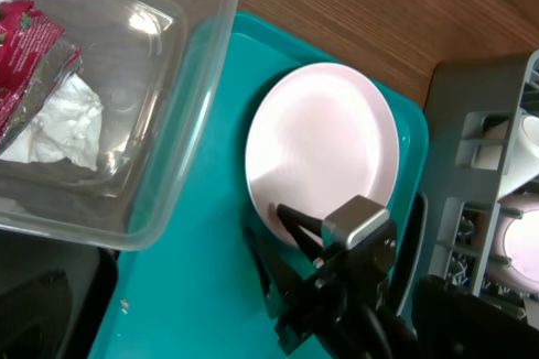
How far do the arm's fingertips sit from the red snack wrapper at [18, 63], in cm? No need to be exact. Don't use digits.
Twenty centimetres

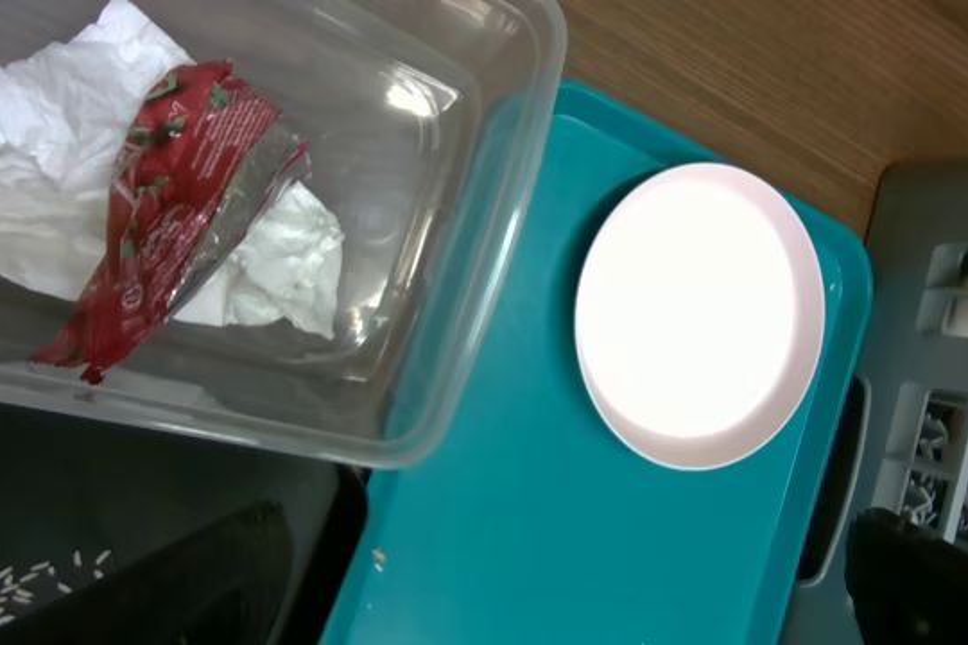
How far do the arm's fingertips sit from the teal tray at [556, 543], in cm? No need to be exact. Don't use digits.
Twenty-seven centimetres

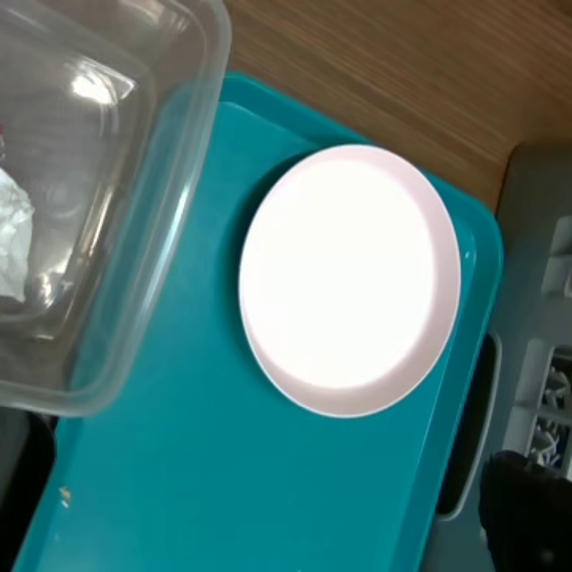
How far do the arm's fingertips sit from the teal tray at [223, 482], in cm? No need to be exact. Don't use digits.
Twenty-seven centimetres

